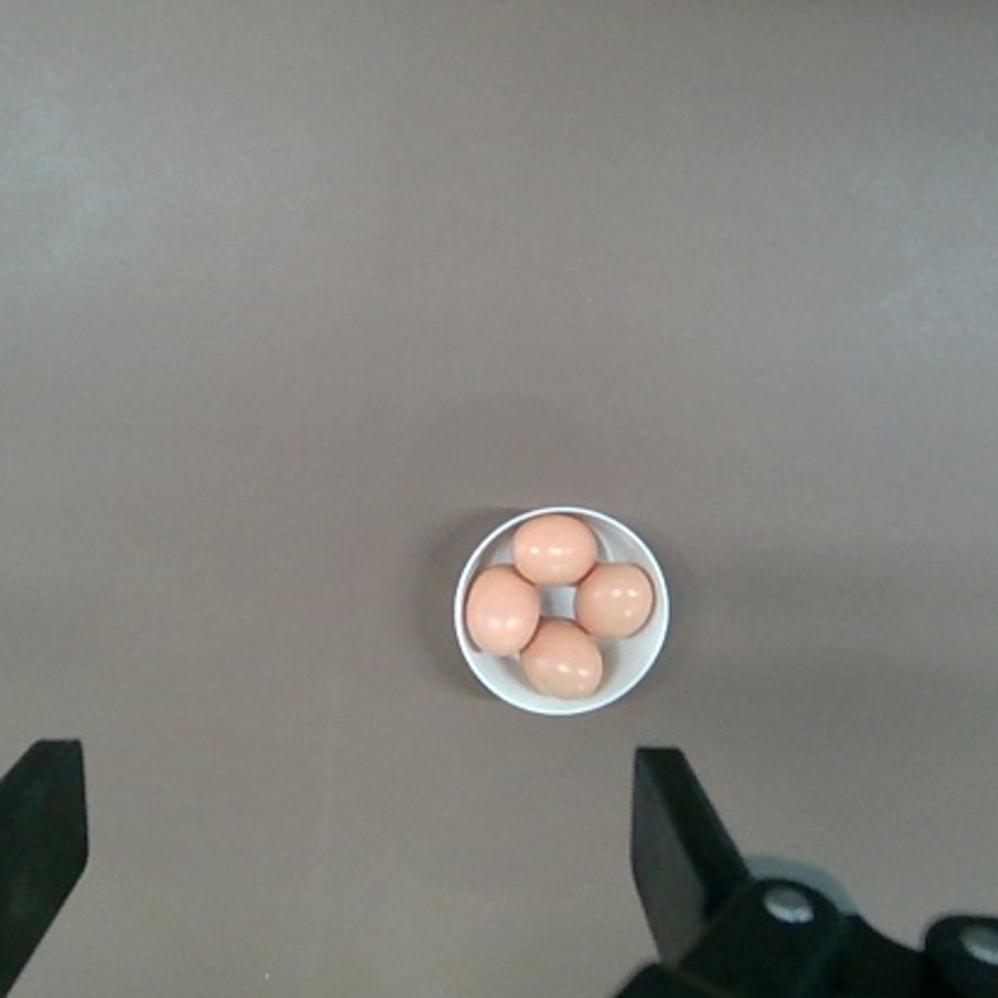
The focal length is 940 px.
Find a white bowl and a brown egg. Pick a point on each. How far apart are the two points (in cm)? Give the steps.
White bowl: pixel (629, 658), depth ≈ 53.1 cm
Brown egg: pixel (564, 665), depth ≈ 50.5 cm
Difference across the image ≈ 4.1 cm
Depth difference = 53.1 − 50.5 = 2.6 cm
Total distance = √(difference across the image² + depth difference²) = √(4.1² + 2.6²) = 4.9 cm
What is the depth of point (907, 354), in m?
0.55
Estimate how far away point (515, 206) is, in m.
0.54
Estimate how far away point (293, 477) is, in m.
0.56
